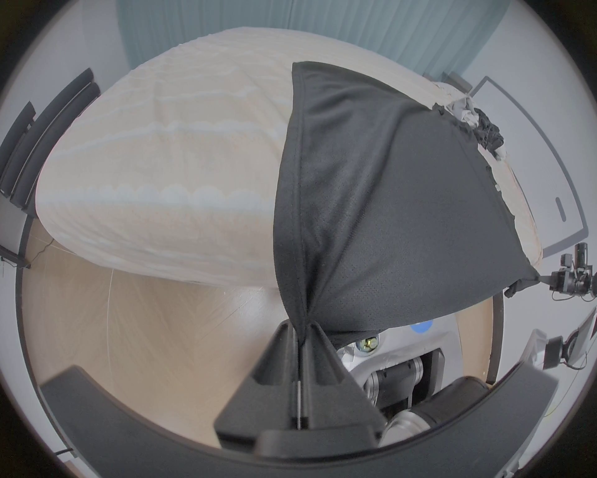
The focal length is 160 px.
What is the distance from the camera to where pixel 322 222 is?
11.6cm

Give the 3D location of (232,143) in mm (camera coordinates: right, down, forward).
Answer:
(-54, -80, 118)

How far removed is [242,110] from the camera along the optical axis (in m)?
0.133

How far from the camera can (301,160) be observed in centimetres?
12.1

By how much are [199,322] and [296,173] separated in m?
0.612

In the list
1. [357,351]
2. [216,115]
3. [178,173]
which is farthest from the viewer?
[357,351]

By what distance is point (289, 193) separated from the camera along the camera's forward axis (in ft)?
0.366

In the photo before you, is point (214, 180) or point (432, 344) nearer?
point (214, 180)

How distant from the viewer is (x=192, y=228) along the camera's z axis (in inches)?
4.87

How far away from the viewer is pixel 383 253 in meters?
0.121

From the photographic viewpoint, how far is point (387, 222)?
0.401ft

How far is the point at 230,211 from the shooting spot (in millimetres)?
116

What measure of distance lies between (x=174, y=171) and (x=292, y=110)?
130 millimetres

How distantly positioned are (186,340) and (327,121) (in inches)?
28.18

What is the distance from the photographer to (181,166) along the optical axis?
4.13 inches

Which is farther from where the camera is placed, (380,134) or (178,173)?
(380,134)

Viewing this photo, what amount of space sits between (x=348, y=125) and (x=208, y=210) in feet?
0.504

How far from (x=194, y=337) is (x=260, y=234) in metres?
0.587

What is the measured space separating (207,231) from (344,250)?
112 mm

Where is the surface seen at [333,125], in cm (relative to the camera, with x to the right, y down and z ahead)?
(3.5, -11.1, 13.6)

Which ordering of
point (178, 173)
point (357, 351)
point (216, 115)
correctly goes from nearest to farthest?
1. point (178, 173)
2. point (216, 115)
3. point (357, 351)

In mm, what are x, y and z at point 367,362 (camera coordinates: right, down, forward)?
(129, 225, 238)

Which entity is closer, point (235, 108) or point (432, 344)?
point (235, 108)
